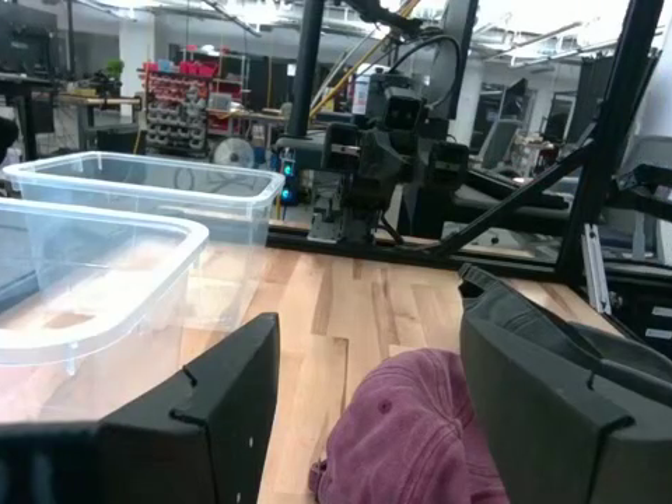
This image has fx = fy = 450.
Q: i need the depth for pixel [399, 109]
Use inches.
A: I'd estimate 22.9 inches.
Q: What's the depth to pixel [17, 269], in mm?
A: The camera is 337 millimetres from pixel [17, 269].
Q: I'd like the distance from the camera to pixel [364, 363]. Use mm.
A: The depth is 425 millimetres.
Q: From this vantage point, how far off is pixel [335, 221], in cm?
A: 74.9 centimetres, roughly.
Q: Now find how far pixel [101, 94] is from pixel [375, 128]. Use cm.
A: Around 408.4 centimetres, point to point.
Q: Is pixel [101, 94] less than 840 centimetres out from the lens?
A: Yep
